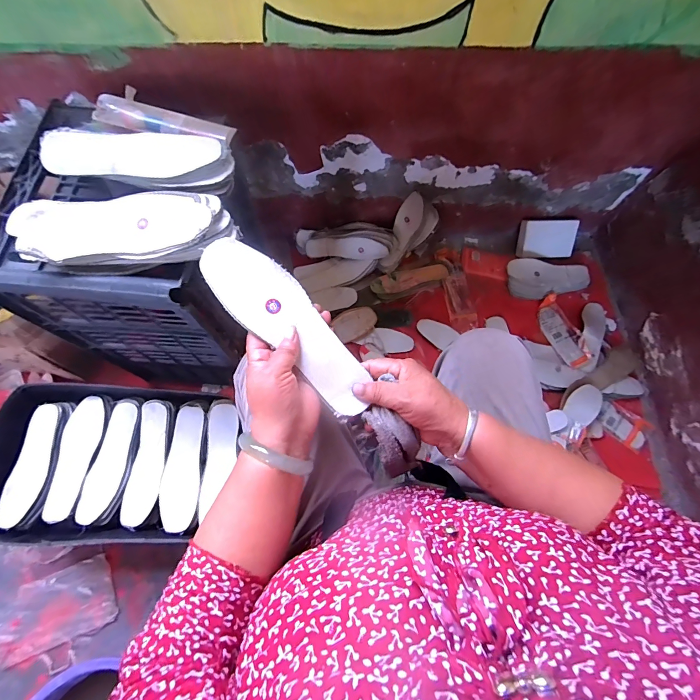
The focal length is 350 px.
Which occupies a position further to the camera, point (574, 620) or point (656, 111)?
point (656, 111)

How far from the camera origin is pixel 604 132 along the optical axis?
79.8 centimetres

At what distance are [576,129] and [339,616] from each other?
1005 mm

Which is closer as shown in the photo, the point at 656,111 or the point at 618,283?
the point at 656,111

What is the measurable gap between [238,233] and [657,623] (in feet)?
1.754

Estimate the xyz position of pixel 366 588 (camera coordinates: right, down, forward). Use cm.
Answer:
(1.1, 16.3, 23.9)

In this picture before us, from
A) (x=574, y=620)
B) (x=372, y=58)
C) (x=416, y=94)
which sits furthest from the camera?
(x=416, y=94)

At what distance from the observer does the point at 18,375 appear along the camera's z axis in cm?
87.1

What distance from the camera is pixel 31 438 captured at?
0.691 metres

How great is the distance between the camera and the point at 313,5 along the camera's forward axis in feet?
1.752

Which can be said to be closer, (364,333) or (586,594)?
(586,594)

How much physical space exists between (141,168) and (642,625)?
65.8 cm

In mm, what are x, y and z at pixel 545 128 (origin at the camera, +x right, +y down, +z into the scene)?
(425, -481, 760)

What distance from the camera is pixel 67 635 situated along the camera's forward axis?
0.693 meters

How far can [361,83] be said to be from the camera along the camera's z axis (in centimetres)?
64.8

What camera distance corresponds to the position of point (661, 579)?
9.59 inches

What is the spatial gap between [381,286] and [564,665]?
34.10 inches

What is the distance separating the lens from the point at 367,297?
96.2cm

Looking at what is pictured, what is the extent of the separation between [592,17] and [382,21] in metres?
0.354

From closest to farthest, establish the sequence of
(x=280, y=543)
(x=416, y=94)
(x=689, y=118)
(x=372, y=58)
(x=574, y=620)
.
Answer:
(x=574, y=620) < (x=280, y=543) < (x=372, y=58) < (x=416, y=94) < (x=689, y=118)

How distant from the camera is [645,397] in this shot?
2.948ft

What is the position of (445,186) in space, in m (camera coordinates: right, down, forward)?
(0.243, -0.416, 0.890)

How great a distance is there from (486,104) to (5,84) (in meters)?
0.882
